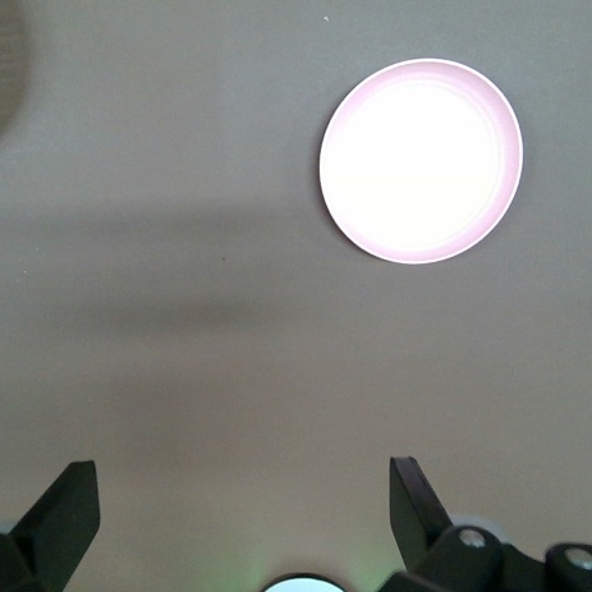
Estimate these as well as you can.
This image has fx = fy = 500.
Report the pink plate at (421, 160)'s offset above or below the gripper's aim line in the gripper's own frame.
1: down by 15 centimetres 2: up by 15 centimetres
2
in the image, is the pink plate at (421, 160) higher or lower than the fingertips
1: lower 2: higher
2
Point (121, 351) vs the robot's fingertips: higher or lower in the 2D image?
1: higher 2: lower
1
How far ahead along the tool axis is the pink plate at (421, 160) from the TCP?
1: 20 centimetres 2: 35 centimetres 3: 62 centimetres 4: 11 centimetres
2
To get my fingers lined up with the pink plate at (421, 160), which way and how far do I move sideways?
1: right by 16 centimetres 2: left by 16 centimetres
1
